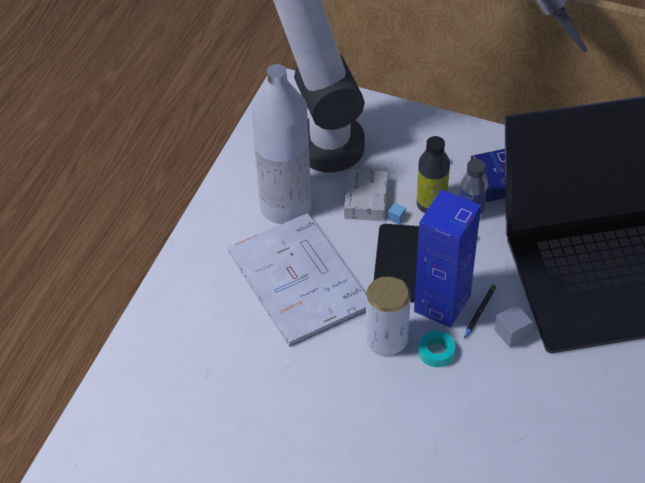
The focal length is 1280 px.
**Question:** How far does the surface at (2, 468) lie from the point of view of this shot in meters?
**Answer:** Around 2.93 meters

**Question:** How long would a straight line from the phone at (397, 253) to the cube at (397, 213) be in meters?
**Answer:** Around 0.08 meters

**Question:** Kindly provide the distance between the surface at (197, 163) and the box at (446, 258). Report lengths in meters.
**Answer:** Around 1.73 meters

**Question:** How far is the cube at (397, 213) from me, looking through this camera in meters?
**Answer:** Around 2.13 meters

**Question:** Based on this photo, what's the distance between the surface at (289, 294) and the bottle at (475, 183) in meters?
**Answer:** Around 0.35 meters

